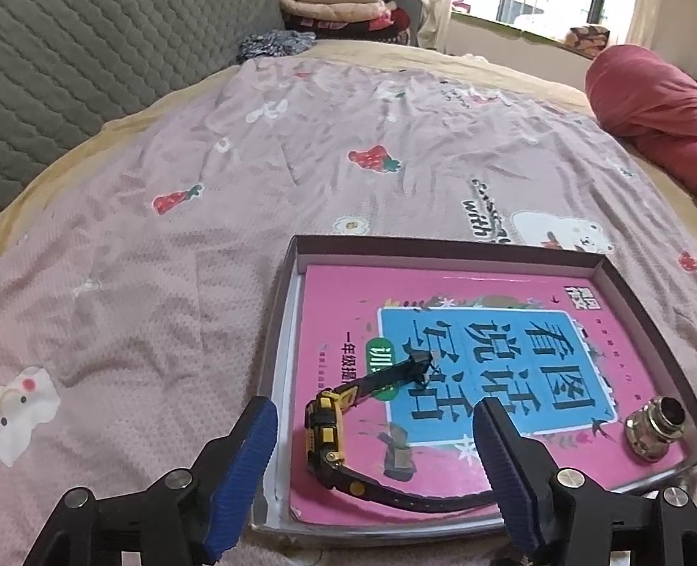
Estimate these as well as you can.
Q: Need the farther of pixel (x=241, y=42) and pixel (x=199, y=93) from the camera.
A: Pixel (x=241, y=42).
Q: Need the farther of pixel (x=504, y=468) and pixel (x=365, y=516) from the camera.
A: Pixel (x=365, y=516).
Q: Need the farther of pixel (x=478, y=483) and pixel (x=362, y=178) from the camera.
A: Pixel (x=362, y=178).
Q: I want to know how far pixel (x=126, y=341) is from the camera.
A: 0.238 meters.
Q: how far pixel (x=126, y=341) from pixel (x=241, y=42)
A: 1.267 meters.
